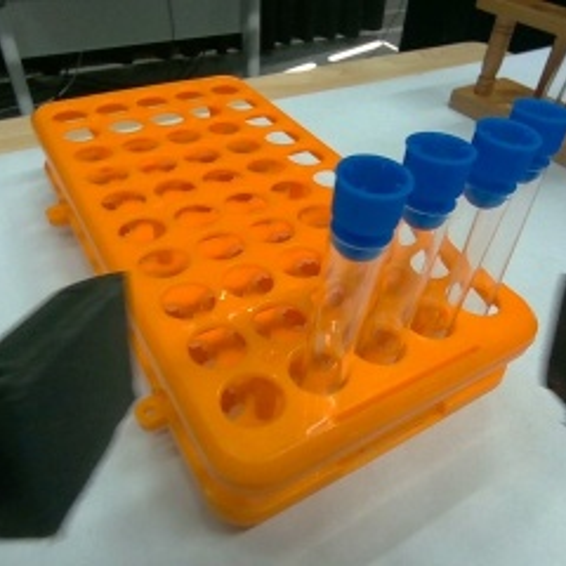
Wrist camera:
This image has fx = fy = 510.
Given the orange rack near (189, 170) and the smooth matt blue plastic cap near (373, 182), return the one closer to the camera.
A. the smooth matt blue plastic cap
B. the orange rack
A. the smooth matt blue plastic cap
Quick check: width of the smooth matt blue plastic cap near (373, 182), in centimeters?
1.5 centimeters
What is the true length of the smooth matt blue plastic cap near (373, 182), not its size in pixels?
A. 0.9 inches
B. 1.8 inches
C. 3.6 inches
A. 0.9 inches
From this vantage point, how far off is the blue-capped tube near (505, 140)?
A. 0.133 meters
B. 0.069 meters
A. 0.133 meters
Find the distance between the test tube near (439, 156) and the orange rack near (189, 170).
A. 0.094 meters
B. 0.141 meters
B. 0.141 meters
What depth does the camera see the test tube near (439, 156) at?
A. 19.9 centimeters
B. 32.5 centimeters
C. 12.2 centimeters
C. 12.2 centimeters
